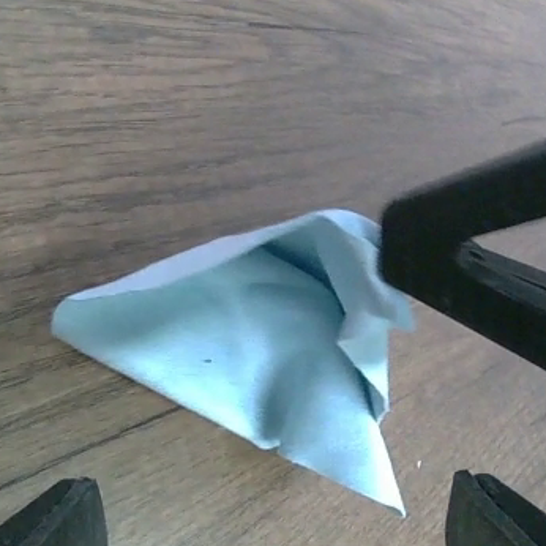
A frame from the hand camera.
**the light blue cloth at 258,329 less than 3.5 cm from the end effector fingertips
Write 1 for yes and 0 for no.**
0

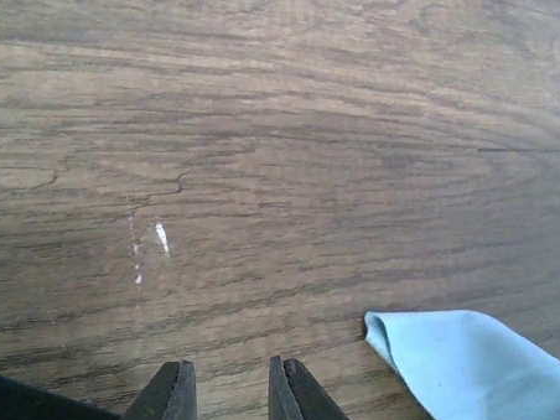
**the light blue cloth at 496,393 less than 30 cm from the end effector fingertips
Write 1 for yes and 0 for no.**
1

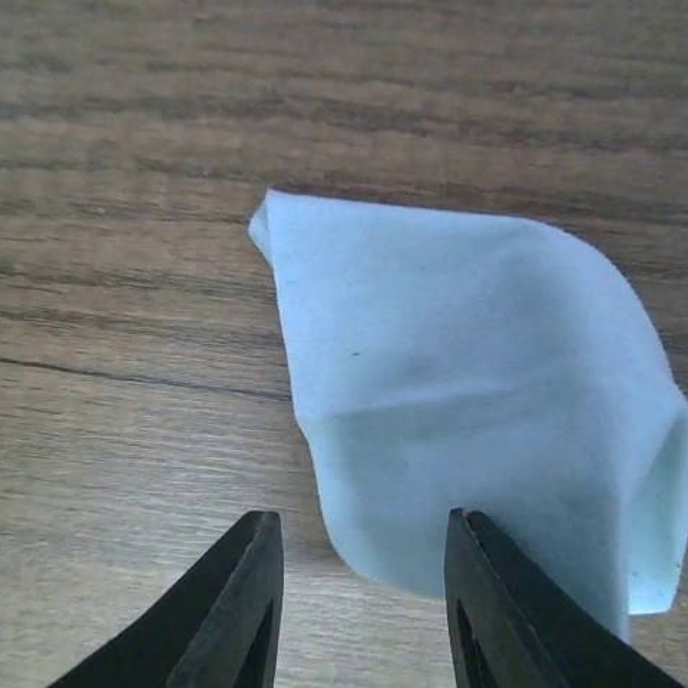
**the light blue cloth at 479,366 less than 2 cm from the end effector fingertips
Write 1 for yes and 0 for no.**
0

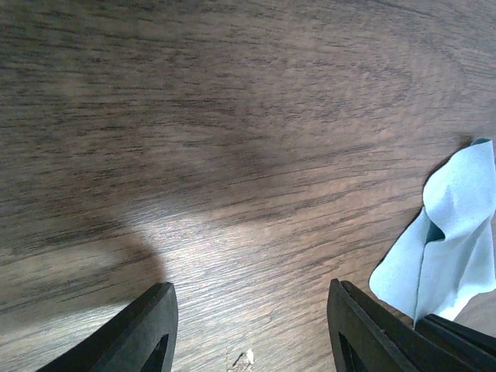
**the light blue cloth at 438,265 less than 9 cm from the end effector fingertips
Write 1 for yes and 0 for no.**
0

